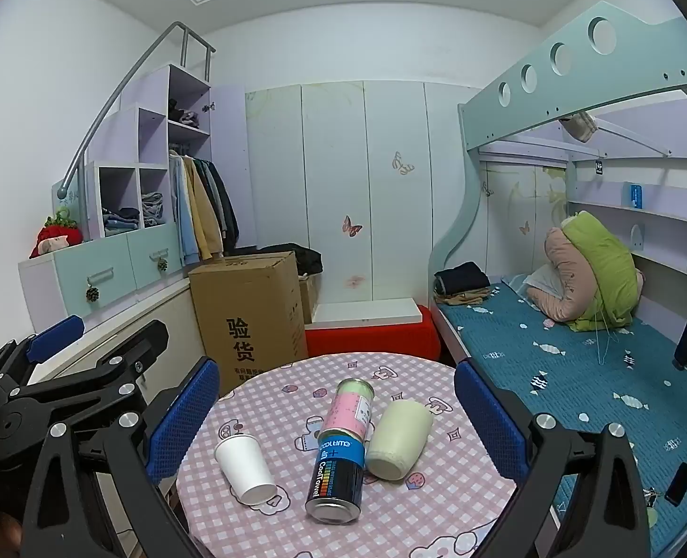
the spot at <563, 391> observed depth: 29.5 inches
real distance the spot at <408, 289> to the spot at <165, 402>: 74.6 inches
the spot at <300, 436> range from camera: 16.9 inches
